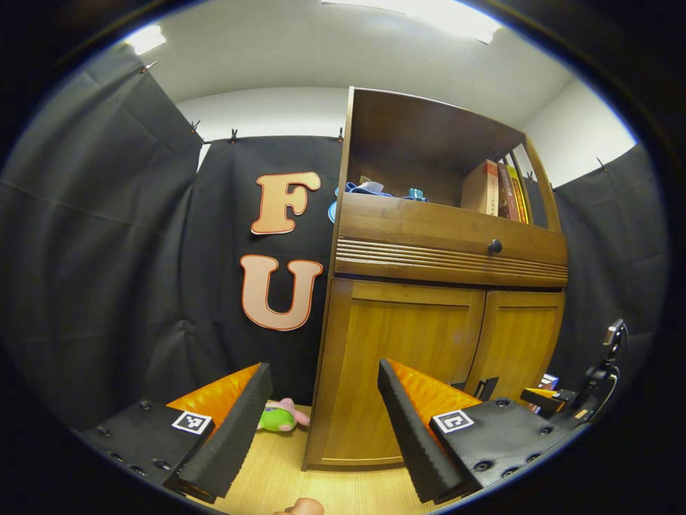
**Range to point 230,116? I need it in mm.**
1027 mm

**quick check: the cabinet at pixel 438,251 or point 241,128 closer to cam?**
the cabinet at pixel 438,251

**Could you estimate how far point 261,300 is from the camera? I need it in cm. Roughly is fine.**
84 cm

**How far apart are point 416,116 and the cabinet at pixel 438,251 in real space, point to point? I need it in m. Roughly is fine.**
0.49 m

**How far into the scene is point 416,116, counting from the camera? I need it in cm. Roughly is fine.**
52 cm

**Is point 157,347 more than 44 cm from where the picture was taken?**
yes

